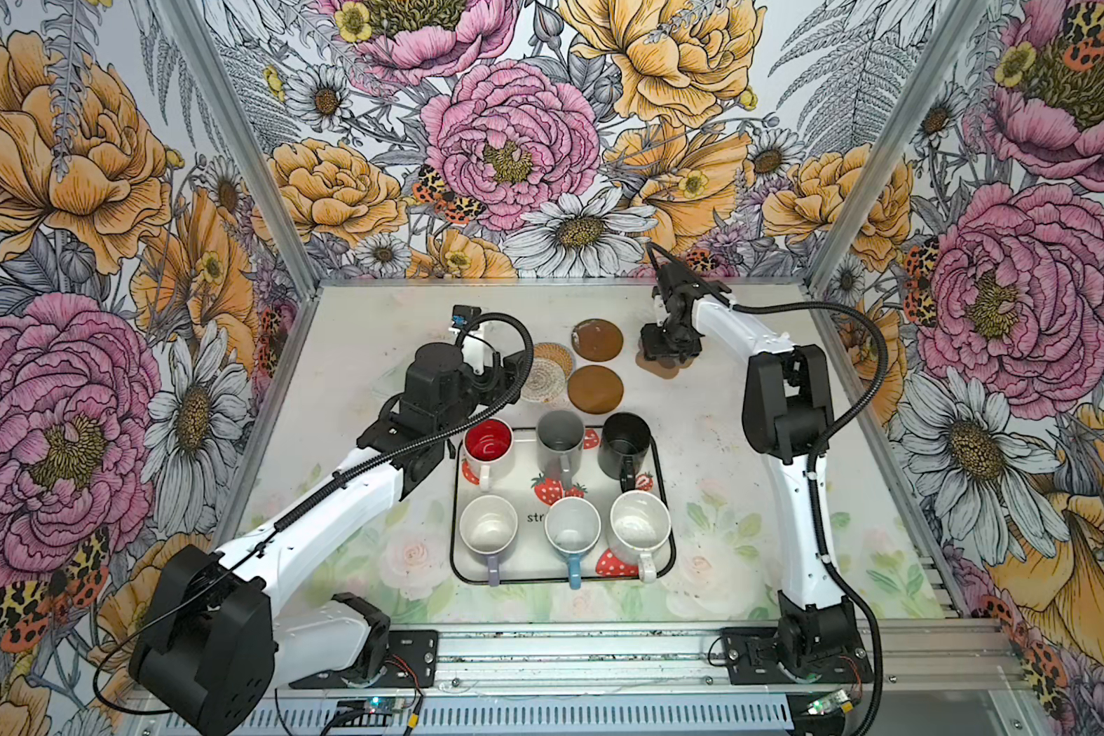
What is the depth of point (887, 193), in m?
1.044
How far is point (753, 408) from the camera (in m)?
0.672
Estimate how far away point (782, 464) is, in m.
0.654
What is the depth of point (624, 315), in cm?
122.4
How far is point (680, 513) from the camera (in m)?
0.891
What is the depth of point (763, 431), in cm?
65.6
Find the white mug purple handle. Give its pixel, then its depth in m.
(488, 524), 0.866 m
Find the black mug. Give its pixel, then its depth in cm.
(624, 442), 94.8 cm
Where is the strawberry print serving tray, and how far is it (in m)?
(529, 527), 0.878 m
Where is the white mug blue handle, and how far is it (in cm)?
(573, 528), 86.5 cm
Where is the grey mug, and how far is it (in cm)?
(559, 436), 91.0 cm
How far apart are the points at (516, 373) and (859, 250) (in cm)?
85.5
